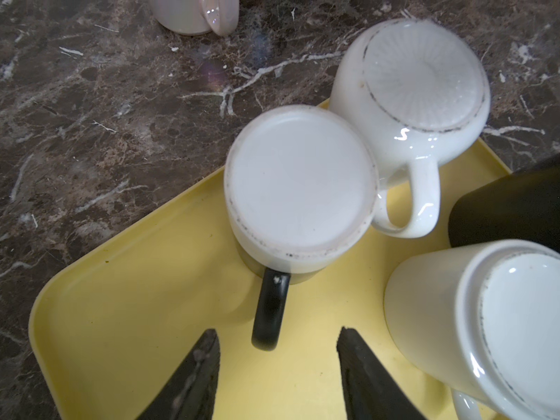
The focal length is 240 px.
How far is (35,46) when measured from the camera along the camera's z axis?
241 millimetres

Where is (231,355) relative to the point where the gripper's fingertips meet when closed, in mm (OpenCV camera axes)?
(-35, 49, 80)

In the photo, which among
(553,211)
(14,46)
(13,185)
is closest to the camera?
(553,211)

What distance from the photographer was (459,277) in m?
0.122

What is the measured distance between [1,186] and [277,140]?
258mm

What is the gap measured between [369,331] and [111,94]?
1.010ft

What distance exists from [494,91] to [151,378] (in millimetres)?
404

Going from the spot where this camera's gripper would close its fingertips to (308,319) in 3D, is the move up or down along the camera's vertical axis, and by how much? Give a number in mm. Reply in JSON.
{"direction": "down", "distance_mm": 29}

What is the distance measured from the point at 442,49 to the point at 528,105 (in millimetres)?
195

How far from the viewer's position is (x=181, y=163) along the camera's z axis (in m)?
0.215

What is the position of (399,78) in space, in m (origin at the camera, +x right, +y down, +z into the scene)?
(0.069, -0.071, 0.135)

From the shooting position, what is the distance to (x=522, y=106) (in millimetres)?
247

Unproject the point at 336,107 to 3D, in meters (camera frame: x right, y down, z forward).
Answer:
(0.036, -0.062, 0.151)

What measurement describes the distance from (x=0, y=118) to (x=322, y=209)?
313mm

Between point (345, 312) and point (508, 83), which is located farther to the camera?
point (508, 83)

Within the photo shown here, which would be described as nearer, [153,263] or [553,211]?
[553,211]

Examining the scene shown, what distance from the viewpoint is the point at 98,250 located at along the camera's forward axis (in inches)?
6.94

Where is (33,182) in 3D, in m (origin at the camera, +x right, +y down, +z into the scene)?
(-0.214, -0.022, 0.204)

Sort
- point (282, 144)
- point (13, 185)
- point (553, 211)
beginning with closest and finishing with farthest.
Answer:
point (282, 144)
point (553, 211)
point (13, 185)

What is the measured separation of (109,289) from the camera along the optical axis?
18.1cm

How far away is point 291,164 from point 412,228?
83 millimetres

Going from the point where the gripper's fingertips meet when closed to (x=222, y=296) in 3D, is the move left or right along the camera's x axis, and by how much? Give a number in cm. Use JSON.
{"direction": "left", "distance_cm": 4.4}

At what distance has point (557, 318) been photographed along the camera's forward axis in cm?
11.2

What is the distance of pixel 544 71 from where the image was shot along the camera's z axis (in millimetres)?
260

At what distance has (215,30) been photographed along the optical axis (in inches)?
8.84

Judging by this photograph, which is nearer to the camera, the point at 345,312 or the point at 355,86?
the point at 355,86

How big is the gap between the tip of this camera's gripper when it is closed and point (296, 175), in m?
0.066
